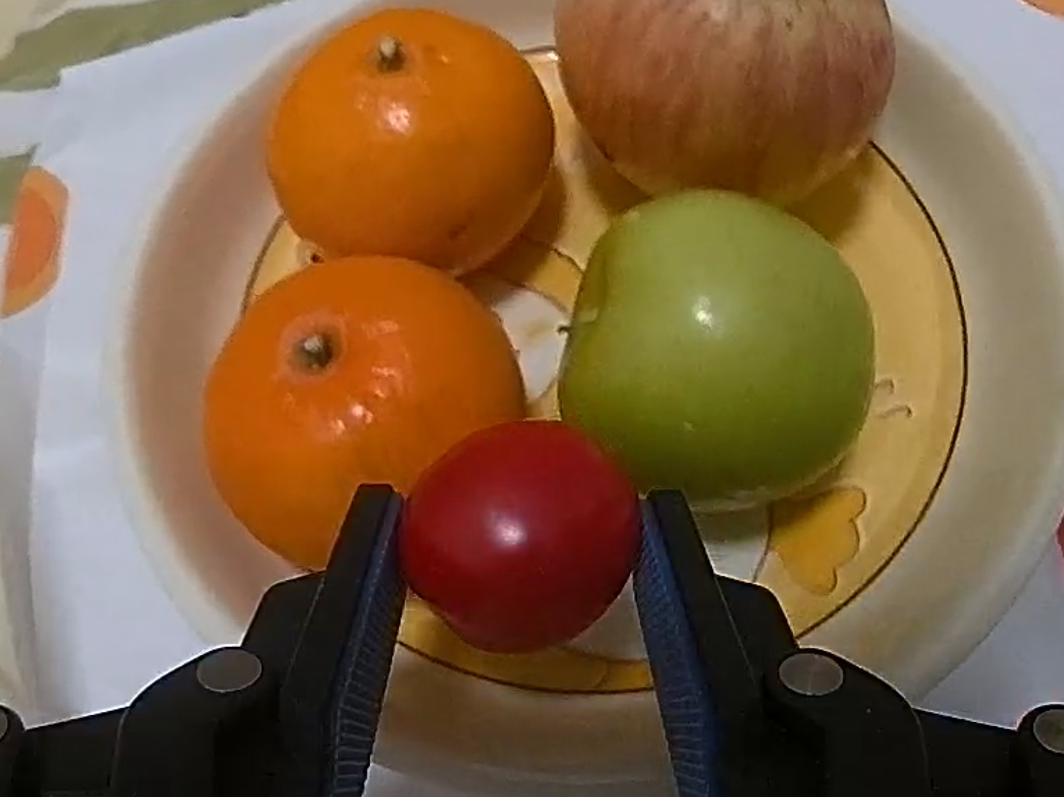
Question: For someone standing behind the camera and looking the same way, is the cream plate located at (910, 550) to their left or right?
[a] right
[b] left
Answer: [a] right

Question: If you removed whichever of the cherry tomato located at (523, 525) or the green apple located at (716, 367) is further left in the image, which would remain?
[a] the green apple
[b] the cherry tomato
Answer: [a] the green apple

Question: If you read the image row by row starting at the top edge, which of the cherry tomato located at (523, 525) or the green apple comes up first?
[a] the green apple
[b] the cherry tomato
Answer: [a] the green apple

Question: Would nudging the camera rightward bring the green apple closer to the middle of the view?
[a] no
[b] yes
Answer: [b] yes

